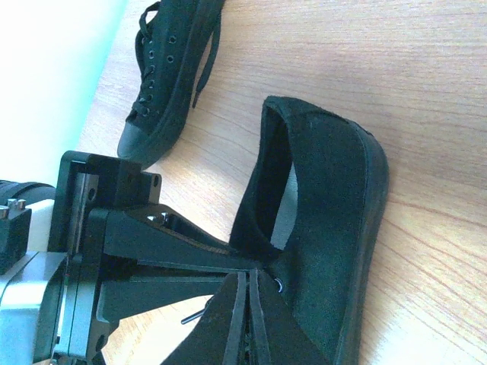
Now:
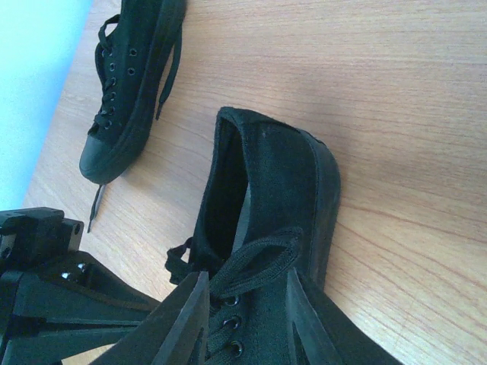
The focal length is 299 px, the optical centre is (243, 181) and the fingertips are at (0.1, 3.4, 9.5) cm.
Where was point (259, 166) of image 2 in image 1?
[305, 158]
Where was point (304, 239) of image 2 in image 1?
[351, 234]
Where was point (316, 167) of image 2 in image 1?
[366, 160]
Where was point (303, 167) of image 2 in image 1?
[351, 160]
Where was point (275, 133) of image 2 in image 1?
[323, 124]
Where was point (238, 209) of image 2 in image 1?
[278, 200]
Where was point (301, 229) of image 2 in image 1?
[348, 223]
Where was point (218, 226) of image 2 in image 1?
[259, 217]
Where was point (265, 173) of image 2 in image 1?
[312, 165]
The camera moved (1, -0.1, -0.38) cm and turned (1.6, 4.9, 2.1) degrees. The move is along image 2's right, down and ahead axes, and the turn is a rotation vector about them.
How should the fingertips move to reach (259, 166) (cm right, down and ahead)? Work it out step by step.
Same point in image 1: (305, 158)
Lens distortion: small
Corrected for the turn = (305, 158) rotated by (-1.6, -4.9, -2.1) degrees = (278, 165)
Parallax in x = 278 − 259 = 19 px
Pixels from centre = 278 − 243 = 35 px
Depth = (focal length × move right − pixels from centre × move ahead) ÷ parallax = (299 × 1 − 35 × (-0.38)) ÷ 19 = (299 − (-13.3)) ÷ 19 = 312.3 ÷ 19 = 16.4 cm
Right of the camera = (x − centre x) × depth ÷ focal length = (259 − 243) × 16.4 ÷ 299 = 0.9 cm
Down from the camera = (y − centre y) × depth ÷ focal length = (166 − 181) × 16.4 ÷ 299 = -0.8 cm
Offset = (right, down, depth) − fingertips = (0.9, -0.8, 16.4) − (0.1, 3.4, 9.5) = (0.8, -4.2, 6.9) cm
Between the fingers? no
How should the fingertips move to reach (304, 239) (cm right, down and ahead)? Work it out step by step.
Same point in image 1: (351, 234)
Lens distortion: small
Corrected for the turn = (351, 234) rotated by (-1.6, -4.9, -2.1) degrees = (325, 238)
Parallax in x = 325 − 304 = 21 px
Pixels from centre = 325 − 243 = 82 px
Depth = (focal length × move right − pixels from centre × move ahead) ÷ parallax = (299 × 1 − 82 × (-0.38)) ÷ 21 = (299 − (-31.16)) ÷ 21 = 330.16 ÷ 21 = 15.7 cm
Right of the camera = (x − centre x) × depth ÷ focal length = (304 − 243) × 15.7 ÷ 299 = 3.2 cm
Down from the camera = (y − centre y) × depth ÷ focal length = (239 − 181) × 15.7 ÷ 299 = 3.0 cm
Offset = (right, down, depth) − fingertips = (3.2, 3.0, 15.7) − (0.1, 3.4, 9.5) = (3.1, -0.4, 6.2) cm
Between the fingers? no
